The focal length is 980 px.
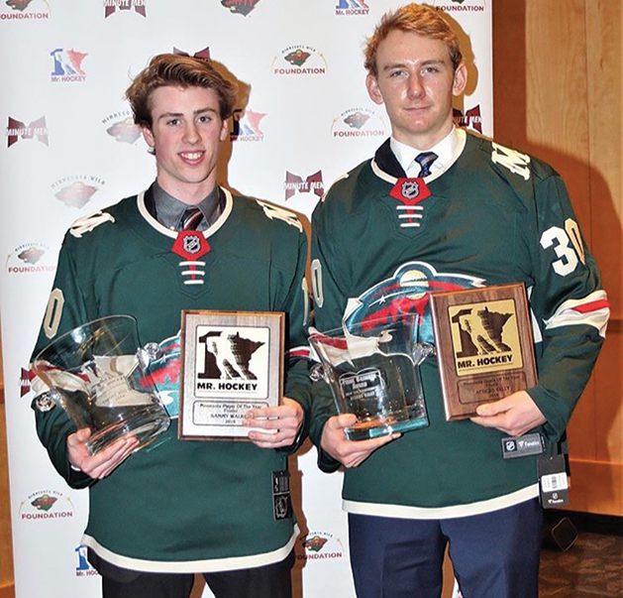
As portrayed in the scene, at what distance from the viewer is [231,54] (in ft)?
10.2

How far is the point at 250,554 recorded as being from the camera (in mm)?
2125

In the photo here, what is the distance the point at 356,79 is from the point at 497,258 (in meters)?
1.13

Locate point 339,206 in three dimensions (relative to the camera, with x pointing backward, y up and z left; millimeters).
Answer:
(-2338, 219, -66)

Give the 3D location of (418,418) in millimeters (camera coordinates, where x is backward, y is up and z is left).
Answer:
(-2117, -256, -230)

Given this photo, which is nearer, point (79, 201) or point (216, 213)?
point (216, 213)

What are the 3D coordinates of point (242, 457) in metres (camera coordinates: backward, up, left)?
(-2.17, -0.35, 0.15)

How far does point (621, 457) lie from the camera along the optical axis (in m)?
4.93

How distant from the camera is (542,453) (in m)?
2.18

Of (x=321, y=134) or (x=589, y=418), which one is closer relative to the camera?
(x=321, y=134)

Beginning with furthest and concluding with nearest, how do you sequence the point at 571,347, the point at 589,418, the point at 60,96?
the point at 589,418 > the point at 60,96 > the point at 571,347

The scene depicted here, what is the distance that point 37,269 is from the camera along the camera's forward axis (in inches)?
124

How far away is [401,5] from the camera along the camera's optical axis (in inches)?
123

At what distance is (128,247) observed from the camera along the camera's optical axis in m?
2.23

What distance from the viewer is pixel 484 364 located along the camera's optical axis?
6.88 feet

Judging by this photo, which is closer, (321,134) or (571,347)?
(571,347)

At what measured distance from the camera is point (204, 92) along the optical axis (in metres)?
2.22

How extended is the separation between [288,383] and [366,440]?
0.80ft

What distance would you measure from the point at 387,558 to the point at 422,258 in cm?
67

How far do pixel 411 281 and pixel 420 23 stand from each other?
60cm

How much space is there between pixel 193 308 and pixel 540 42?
3.40 meters

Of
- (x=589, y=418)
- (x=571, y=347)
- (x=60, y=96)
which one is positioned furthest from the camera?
(x=589, y=418)

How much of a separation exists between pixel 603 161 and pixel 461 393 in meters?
3.12
